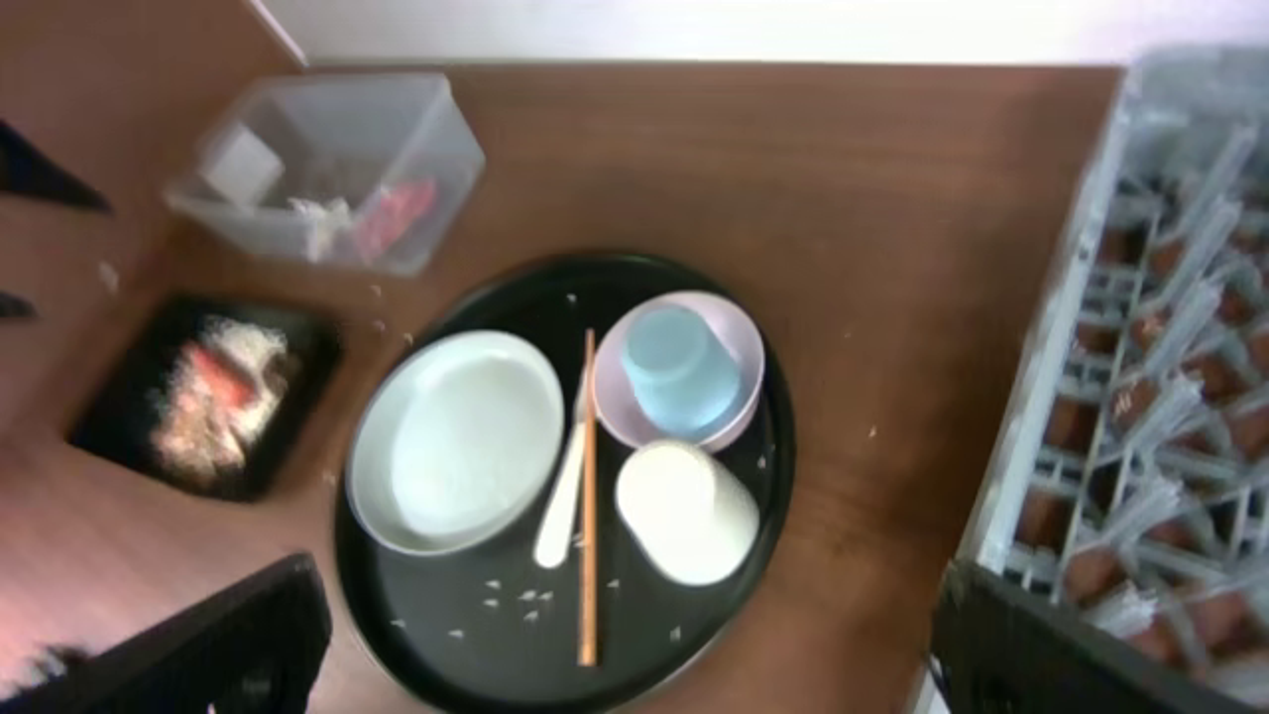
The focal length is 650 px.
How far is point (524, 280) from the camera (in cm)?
57.9
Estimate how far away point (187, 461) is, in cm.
60.7
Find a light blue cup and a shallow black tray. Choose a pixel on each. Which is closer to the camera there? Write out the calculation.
Light blue cup: pixel (681, 367), depth ~ 38.8 cm
Shallow black tray: pixel (115, 425), depth ~ 64.7 cm
Comparison: 38.8 < 64.7
Closer: light blue cup
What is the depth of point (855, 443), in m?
0.421
